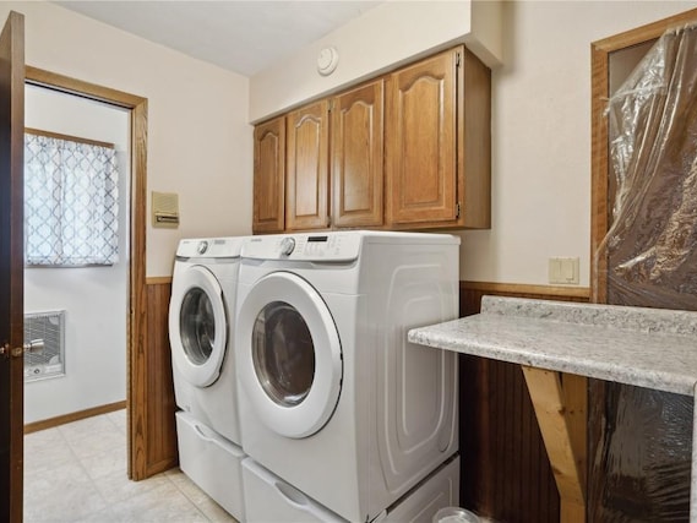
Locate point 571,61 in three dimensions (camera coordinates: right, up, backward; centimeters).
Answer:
(88, 79, -156)

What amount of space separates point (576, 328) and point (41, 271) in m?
3.10

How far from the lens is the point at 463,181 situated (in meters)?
1.60

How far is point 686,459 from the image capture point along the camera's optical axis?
130 centimetres

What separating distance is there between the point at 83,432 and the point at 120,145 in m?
2.04

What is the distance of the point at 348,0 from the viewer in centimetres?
182

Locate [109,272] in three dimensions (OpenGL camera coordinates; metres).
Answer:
(-1.79, -0.08, -2.88)

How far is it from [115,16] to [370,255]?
1.86 m

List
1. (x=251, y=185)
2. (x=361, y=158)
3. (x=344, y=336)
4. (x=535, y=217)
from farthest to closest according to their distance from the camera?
(x=251, y=185)
(x=361, y=158)
(x=535, y=217)
(x=344, y=336)

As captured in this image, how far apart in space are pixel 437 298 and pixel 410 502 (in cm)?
75

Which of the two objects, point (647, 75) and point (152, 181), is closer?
point (647, 75)

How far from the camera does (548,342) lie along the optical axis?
116cm

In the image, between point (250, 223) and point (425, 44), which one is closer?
point (425, 44)

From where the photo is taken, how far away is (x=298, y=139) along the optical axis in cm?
230

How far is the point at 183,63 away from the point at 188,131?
0.40 metres

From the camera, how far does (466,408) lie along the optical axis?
1.82m

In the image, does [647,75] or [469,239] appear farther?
[469,239]

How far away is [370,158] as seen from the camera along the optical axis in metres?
1.92

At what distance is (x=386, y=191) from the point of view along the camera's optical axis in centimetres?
187

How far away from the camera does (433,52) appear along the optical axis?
65.7 inches

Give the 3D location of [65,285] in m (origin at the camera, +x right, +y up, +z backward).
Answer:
(-1.97, -0.17, -2.67)

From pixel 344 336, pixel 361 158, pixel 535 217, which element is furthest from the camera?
pixel 361 158

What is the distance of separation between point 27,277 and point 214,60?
6.13ft
